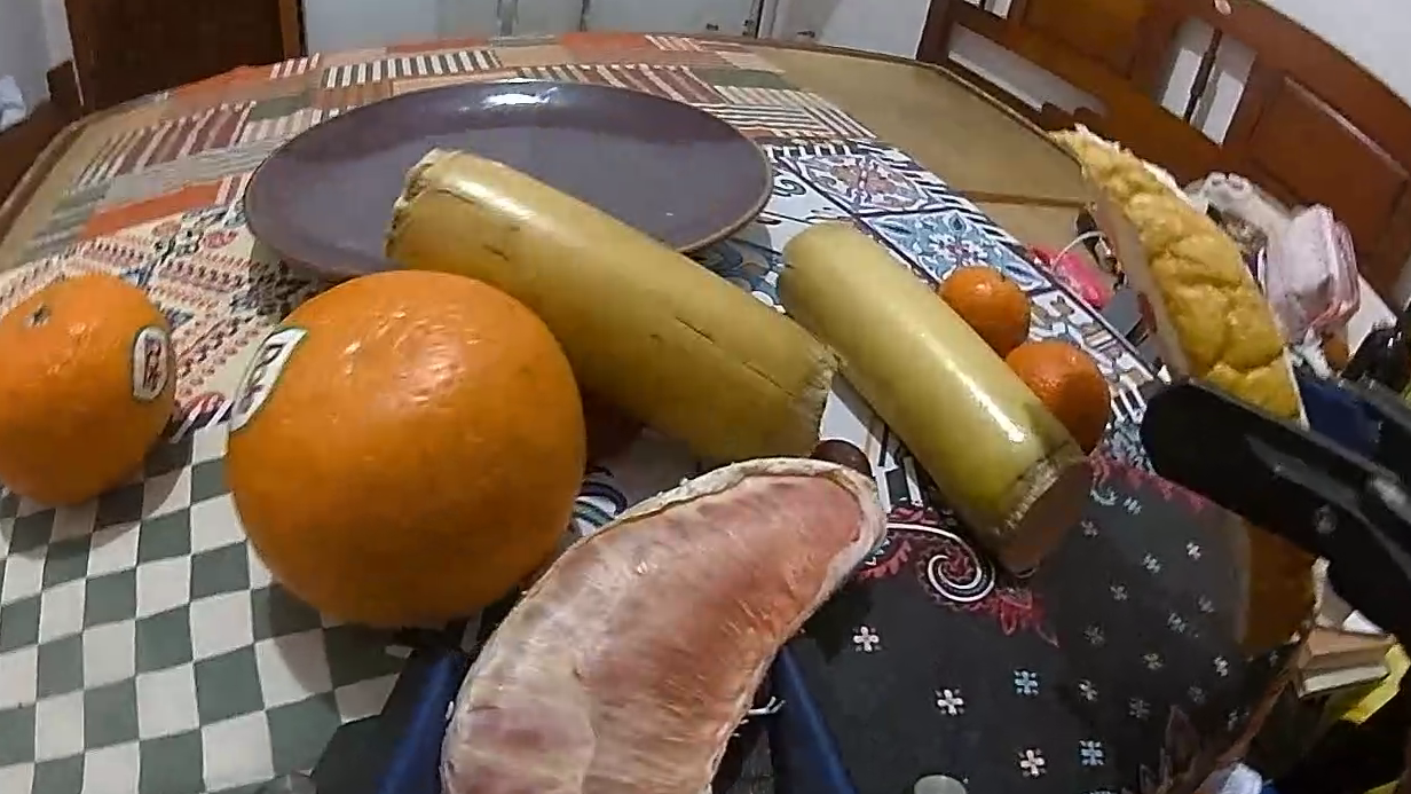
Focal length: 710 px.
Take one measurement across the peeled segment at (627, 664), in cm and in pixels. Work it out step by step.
Real size ≈ 4.0 cm
Edges: (514, 607), (741, 722)
Size in pixels = √((741 - 514)² + (722 - 607)²) = 254 px
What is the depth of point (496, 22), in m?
1.470
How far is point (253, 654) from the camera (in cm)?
12.6
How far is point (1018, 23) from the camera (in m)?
1.127
